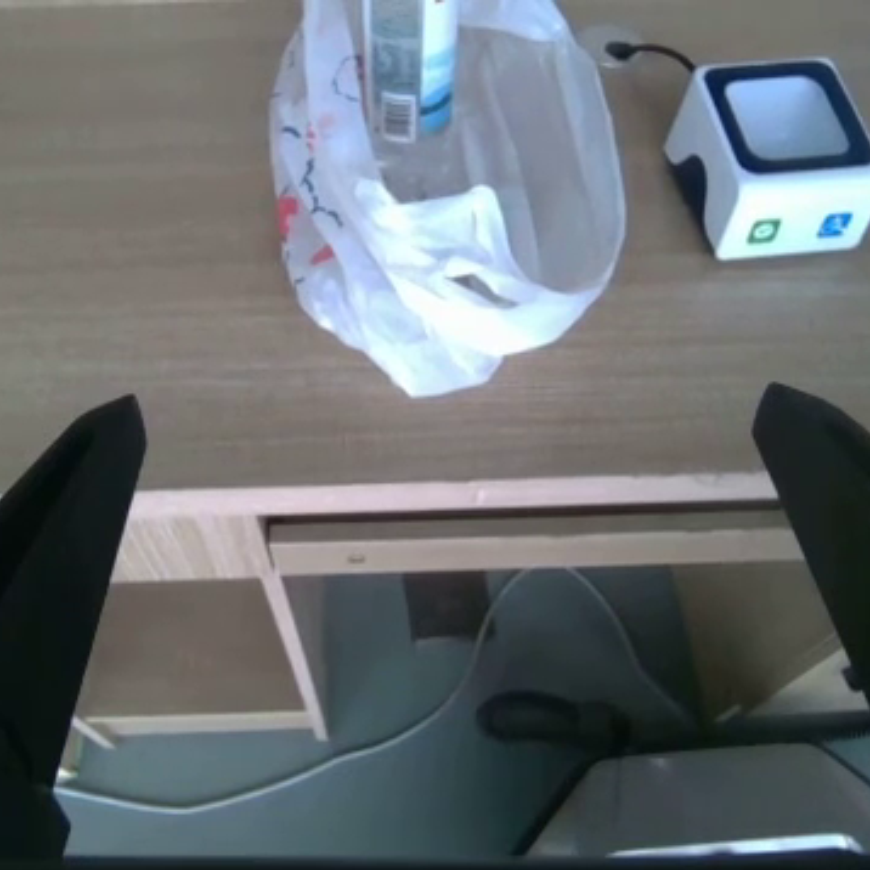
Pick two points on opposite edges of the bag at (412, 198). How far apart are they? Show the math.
Actual size ≈ 20.5 cm
Opposite edges: (278, 198), (623, 198)
Size in the image = 623 - 278 = 345 px
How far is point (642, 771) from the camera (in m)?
0.94
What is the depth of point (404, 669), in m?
1.05
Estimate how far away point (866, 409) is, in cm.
43.9
